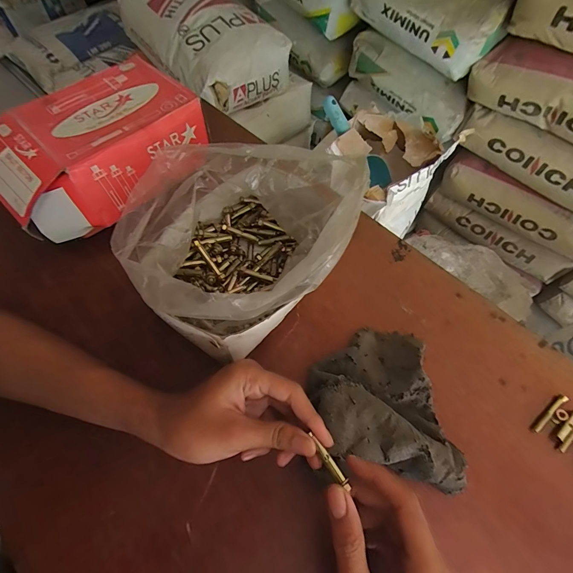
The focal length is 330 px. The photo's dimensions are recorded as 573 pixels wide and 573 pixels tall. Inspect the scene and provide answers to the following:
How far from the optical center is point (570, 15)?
0.581 meters

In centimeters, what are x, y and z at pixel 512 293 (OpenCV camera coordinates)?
(50.6, 1.7, 73.8)

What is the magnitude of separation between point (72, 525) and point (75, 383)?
0.120m

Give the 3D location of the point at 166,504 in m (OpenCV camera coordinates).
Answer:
(-0.104, 0.189, 0.286)

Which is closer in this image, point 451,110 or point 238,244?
point 238,244

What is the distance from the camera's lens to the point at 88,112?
381 mm

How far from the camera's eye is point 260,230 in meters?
0.394

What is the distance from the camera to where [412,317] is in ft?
1.200

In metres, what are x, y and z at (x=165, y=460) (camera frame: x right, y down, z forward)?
(-0.109, 0.157, 0.298)

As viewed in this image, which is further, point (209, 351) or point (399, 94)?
point (399, 94)

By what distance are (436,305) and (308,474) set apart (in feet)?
0.734

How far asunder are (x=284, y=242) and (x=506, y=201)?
0.737 metres

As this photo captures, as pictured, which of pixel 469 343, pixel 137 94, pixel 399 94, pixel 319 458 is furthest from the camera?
pixel 399 94

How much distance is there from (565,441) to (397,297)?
19.8 cm

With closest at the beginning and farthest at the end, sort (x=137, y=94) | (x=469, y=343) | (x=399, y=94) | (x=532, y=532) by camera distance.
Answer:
1. (x=532, y=532)
2. (x=469, y=343)
3. (x=137, y=94)
4. (x=399, y=94)

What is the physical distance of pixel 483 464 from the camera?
0.303m

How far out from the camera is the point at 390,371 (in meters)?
0.326

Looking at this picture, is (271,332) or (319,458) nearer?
(319,458)

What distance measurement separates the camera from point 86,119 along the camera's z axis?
38.0 cm

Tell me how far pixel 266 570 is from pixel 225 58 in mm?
889

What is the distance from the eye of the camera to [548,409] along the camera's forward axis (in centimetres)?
31.9

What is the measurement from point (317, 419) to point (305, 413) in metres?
0.010

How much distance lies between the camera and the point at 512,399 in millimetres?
326
